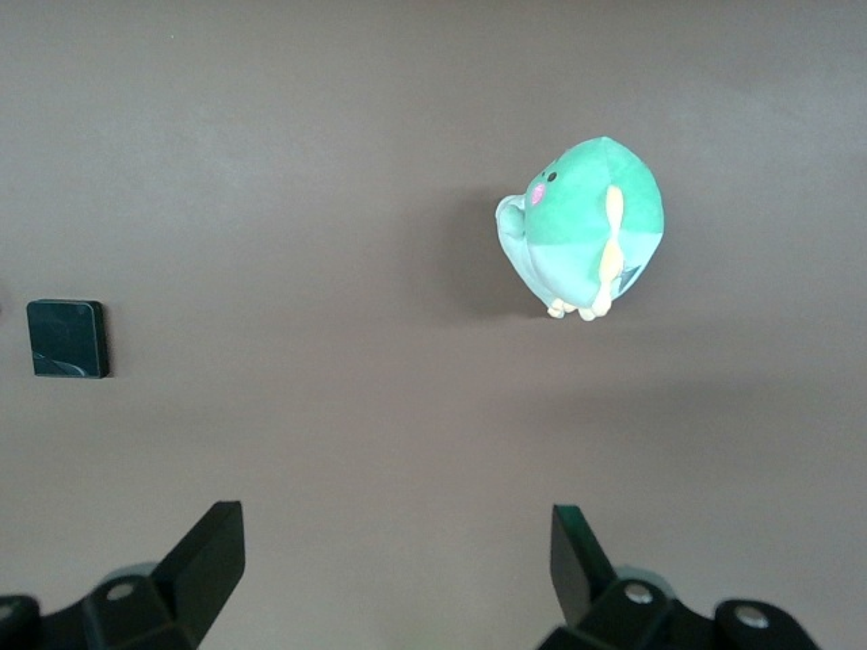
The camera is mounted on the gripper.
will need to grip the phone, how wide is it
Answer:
Something like 7.8 cm.
